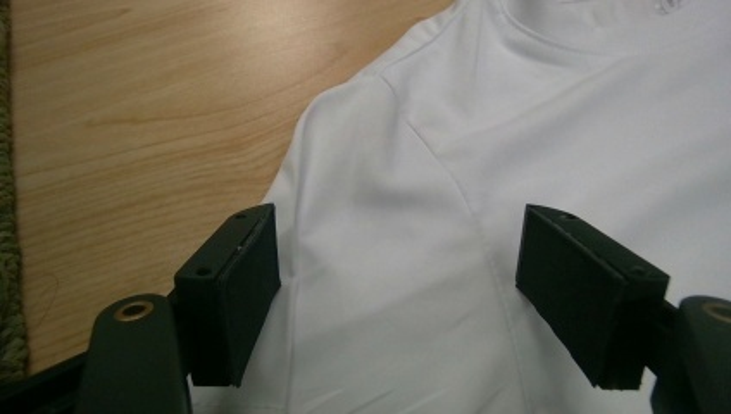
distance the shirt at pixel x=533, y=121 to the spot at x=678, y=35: 8.8 centimeters
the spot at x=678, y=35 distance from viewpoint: 16.0 centimeters
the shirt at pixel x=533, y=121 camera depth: 13.6 centimeters
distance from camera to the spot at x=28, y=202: 11.6 centimeters
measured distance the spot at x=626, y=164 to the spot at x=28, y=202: 19.6 centimeters
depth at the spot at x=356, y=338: 10.0 centimeters
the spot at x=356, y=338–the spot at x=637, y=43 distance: 16.6 centimeters
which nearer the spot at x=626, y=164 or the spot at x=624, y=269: The spot at x=624, y=269
